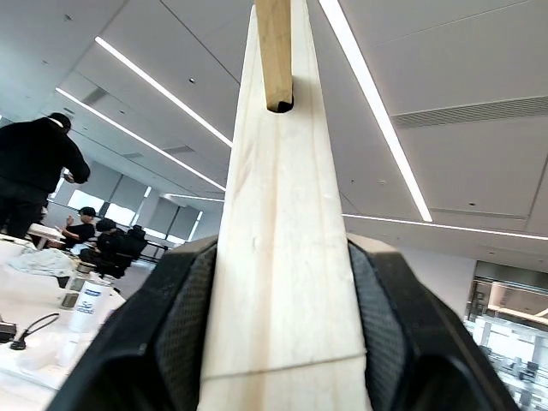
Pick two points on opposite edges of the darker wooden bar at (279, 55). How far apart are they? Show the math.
Actual size ≈ 1.2 cm
Edges: (261, 56), (291, 55)
Size in pixels = √((291 − 261)² + (56 − 55)²) = 30 px
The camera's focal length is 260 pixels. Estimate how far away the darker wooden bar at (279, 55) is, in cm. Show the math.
Distance = focal length × actual size ÷ size in pixels = 260 × 1.2 ÷ 30 = 10.4 cm
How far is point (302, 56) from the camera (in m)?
0.135
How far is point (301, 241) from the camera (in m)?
0.083
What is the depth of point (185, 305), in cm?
6.2
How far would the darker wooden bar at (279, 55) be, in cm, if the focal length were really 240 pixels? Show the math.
Distance = focal length × actual size ÷ size in pixels = 240 × 1.2 ÷ 30 = 9.6 cm
